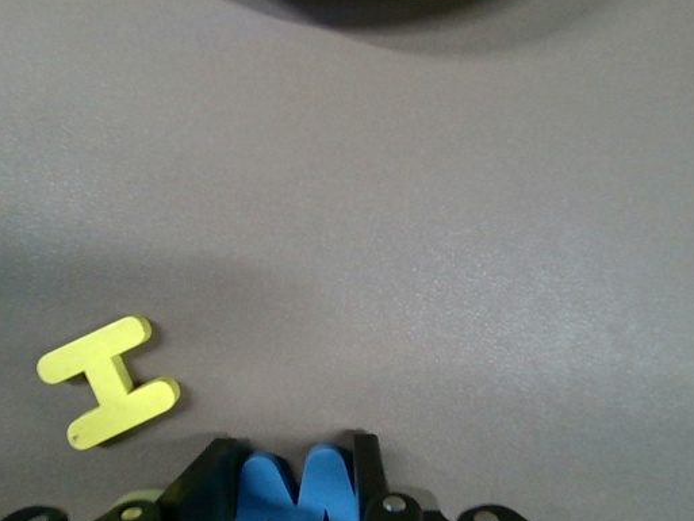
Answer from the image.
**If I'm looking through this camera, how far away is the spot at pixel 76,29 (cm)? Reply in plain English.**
Close to 16.0 centimetres.

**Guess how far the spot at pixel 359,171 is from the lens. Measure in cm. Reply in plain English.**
16.6 centimetres or so.

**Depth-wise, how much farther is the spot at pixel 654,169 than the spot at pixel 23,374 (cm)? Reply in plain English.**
By about 2.7 centimetres.

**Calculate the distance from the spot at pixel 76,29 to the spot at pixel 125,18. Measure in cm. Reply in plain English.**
Somewhere around 1.5 centimetres.

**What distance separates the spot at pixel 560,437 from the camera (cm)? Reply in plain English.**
Around 16.5 centimetres.

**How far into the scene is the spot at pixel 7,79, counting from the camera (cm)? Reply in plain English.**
Approximately 15.6 centimetres.

